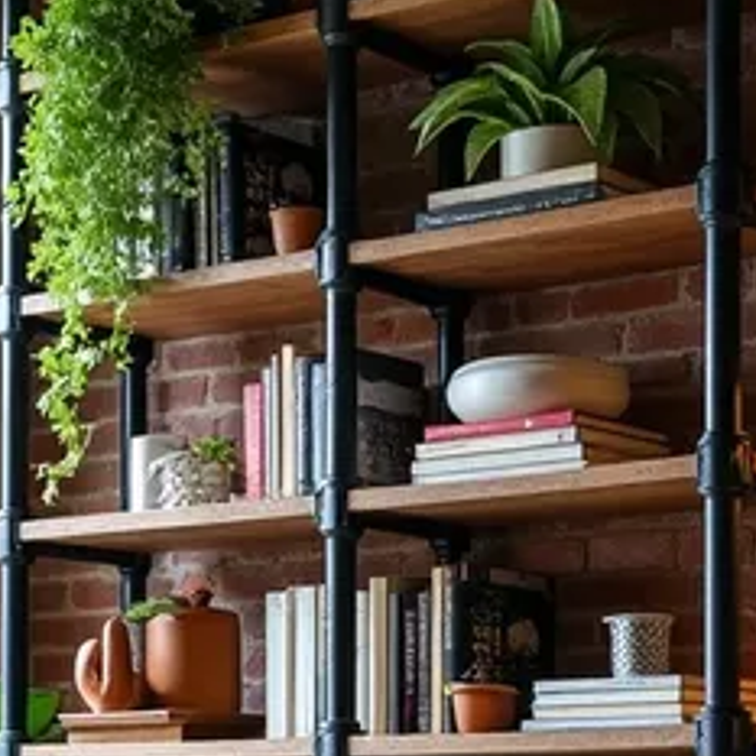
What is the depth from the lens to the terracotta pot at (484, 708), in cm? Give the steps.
Opposite edges: (451, 707), (519, 707)
True span parallel to the image plane ≈ 10.2 cm
Span in the image = 519 - 451 = 68 px
Focal length ≈ 2710 px
Distance from the camera = focal length · true span / span in the image = 2710 · 10.2 / 68 = 406.5 cm
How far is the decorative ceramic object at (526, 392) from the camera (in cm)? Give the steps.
Opposite edges: (446, 390), (630, 385)
True span parallel to the image plane ≈ 27.9 cm
Span in the image = √((630 - 446)² + (390 - 385)²) = 184 px
Distance from the camera = focal length · true span / span in the image = 2710 · 27.9 / 184 = 410.9 cm
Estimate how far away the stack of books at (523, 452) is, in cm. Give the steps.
Opposite edges: (410, 468), (666, 442)
True span parallel to the image plane ≈ 38.7 cm
Span in the image = √((666 - 410)² + (468 - 442)²) = 257 px
Distance from the camera = focal length · true span / span in the image = 2710 · 38.7 / 257 = 408.1 cm
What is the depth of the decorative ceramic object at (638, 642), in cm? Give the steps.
Opposite edges: (603, 621), (673, 621)
True span parallel to the image plane ≈ 10.4 cm
Span in the image = 673 - 603 = 70 px
Distance from the camera = focal length · true span / span in the image = 2710 · 10.4 / 70 = 402.6 cm
